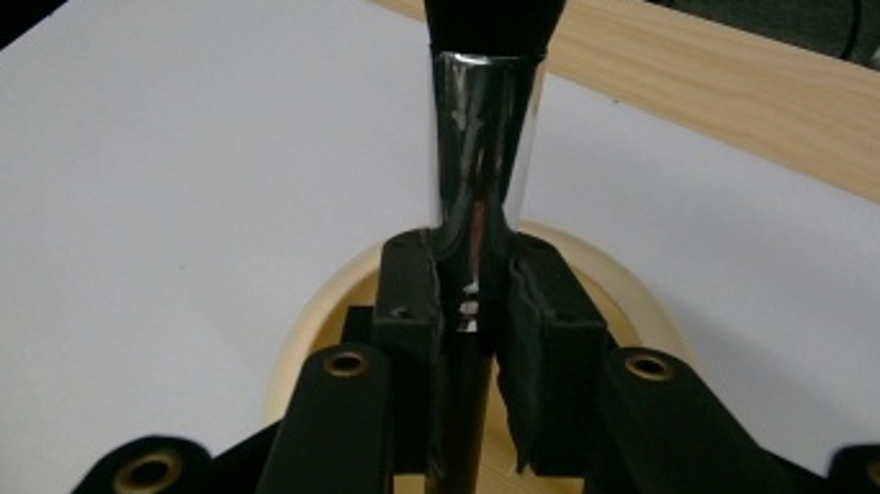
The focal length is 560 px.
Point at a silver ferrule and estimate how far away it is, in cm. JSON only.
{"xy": [487, 86], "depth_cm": 7.7}
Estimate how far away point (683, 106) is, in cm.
29.6
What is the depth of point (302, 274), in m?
0.255
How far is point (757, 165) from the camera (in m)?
0.243
